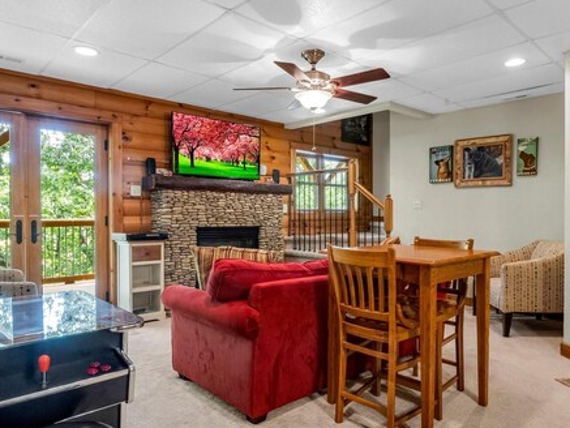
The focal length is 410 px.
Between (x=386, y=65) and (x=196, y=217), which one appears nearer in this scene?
(x=386, y=65)

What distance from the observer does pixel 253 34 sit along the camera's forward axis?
336 cm

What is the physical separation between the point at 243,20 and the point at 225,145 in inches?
110

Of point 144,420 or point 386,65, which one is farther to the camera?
point 386,65

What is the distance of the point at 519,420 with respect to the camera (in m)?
2.27

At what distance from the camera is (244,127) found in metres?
6.01

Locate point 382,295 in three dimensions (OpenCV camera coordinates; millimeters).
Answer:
(512, 424, 2104)

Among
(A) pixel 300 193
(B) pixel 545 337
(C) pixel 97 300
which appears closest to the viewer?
(C) pixel 97 300

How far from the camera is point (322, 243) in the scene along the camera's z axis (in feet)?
21.1

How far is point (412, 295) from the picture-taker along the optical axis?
2704 mm

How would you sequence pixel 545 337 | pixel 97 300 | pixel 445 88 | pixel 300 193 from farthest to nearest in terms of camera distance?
pixel 300 193 > pixel 445 88 > pixel 545 337 > pixel 97 300

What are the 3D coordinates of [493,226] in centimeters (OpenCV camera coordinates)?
(271, 16, 516)

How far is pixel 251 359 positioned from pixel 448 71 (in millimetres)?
3365

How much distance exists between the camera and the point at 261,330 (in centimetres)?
233

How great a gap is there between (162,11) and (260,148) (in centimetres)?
328

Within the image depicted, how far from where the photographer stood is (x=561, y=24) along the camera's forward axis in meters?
2.96

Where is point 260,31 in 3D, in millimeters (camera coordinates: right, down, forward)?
(-181, -1417, 3311)

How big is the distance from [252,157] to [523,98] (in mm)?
3621

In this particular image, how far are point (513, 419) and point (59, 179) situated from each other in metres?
4.90

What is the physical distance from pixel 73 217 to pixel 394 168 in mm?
4437

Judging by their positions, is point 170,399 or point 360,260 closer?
point 360,260

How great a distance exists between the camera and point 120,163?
16.8 ft

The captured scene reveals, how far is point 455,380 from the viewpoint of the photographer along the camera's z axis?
99.3 inches
